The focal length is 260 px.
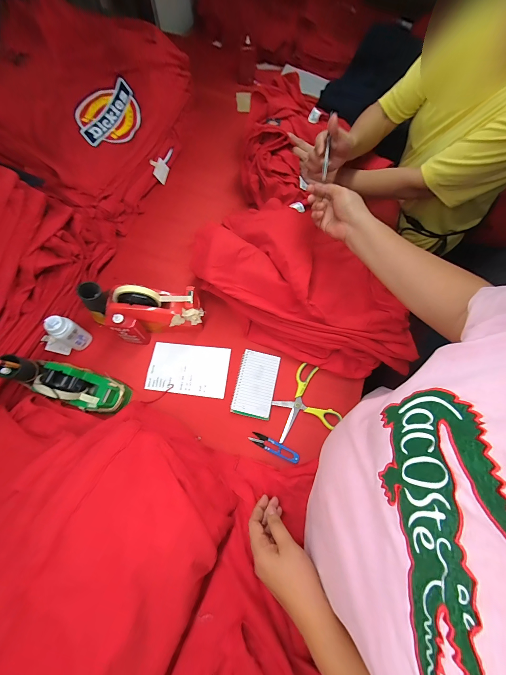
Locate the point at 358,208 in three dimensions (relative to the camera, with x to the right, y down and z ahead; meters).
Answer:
(0.183, -0.225, 0.455)

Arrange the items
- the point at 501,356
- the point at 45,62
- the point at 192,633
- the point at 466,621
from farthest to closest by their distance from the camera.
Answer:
the point at 45,62
the point at 192,633
the point at 501,356
the point at 466,621

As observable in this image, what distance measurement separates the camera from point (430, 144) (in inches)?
25.94

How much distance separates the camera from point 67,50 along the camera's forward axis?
2.086 ft

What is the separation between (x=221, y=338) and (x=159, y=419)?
217 millimetres

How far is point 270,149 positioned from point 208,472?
0.763 meters

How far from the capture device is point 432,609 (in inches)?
6.88

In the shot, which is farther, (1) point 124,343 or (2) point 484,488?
(1) point 124,343

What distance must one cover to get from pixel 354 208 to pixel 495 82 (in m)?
0.571

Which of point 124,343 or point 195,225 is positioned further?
point 195,225

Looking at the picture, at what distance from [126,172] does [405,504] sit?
84.4 centimetres

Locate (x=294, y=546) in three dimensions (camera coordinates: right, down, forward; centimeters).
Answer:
(5.8, 29.3, 36.6)

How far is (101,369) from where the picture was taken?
1.840ft

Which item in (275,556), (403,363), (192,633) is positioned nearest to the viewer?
(275,556)

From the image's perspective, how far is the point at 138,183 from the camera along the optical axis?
0.692 metres

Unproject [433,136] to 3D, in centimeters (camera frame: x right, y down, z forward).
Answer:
(44.7, -49.9, 64.7)

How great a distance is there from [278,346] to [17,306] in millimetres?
510

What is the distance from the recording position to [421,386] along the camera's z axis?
26.9 cm

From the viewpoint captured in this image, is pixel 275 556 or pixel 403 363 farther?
pixel 403 363

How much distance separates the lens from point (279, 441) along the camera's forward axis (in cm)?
52.6

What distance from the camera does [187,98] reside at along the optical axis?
0.737 metres

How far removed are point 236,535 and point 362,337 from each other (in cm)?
43.8

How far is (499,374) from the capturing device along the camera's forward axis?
0.701ft
